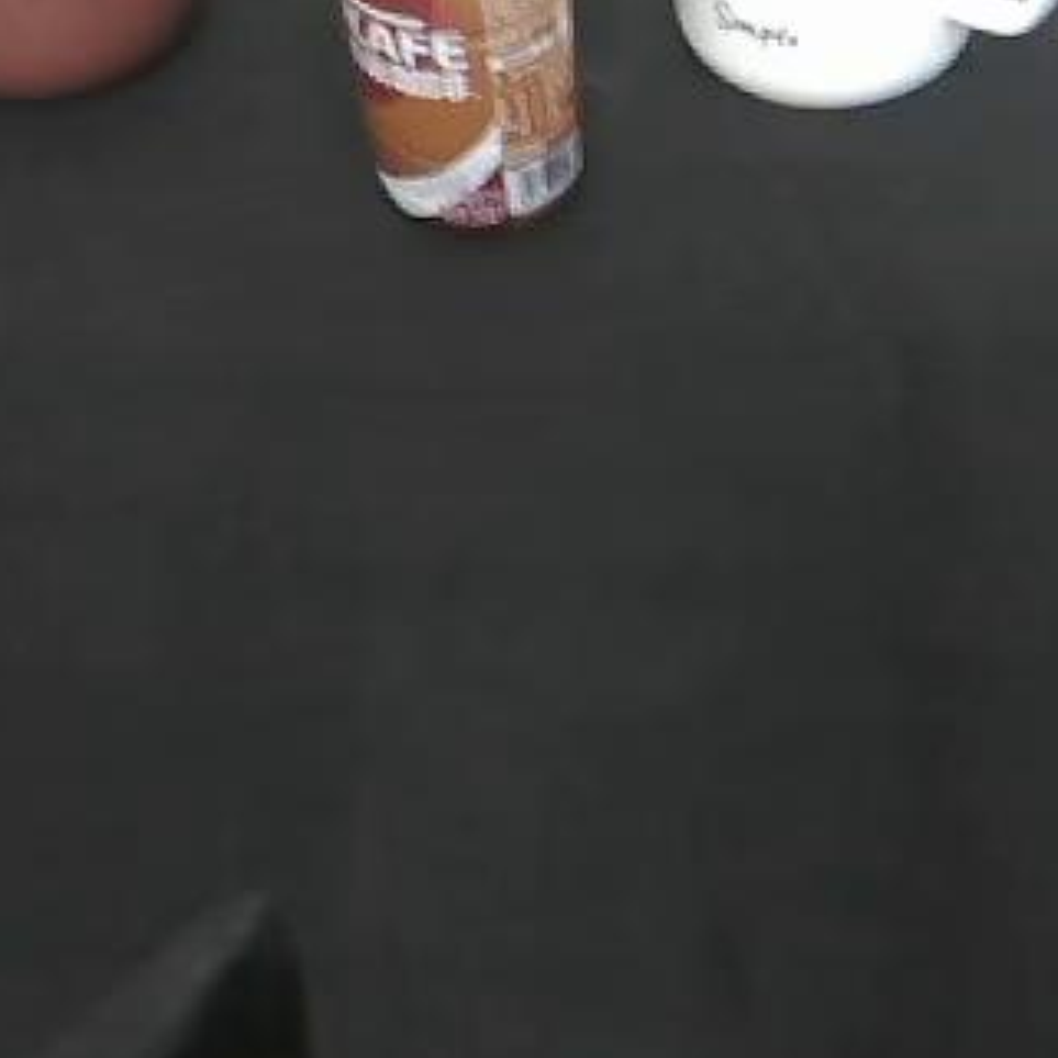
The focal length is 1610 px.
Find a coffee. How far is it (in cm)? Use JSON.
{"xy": [459, 80], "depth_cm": 33.0}
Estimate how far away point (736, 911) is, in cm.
26.5
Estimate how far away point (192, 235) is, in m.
0.374
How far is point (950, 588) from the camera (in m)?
0.305
